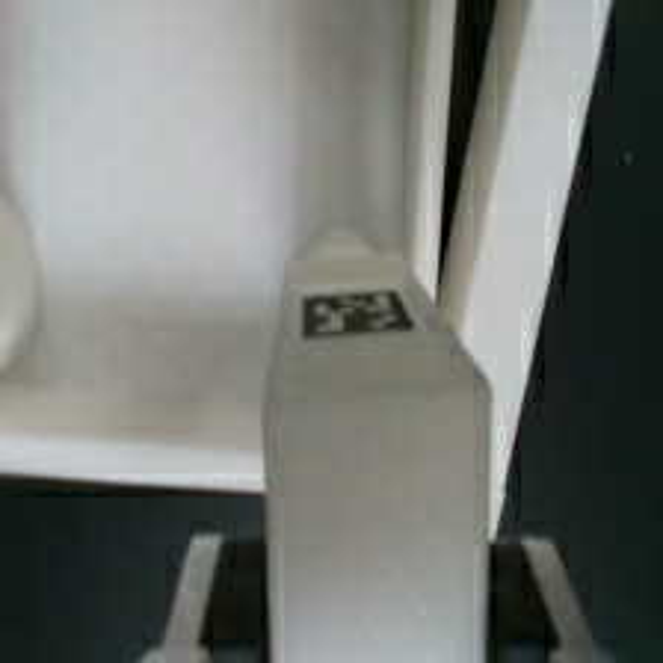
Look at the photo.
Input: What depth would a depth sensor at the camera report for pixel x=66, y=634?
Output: Roughly 0.169 m.
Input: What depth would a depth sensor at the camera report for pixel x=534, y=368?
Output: Roughly 0.161 m.
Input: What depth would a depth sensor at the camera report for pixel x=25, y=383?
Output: Roughly 0.153 m.
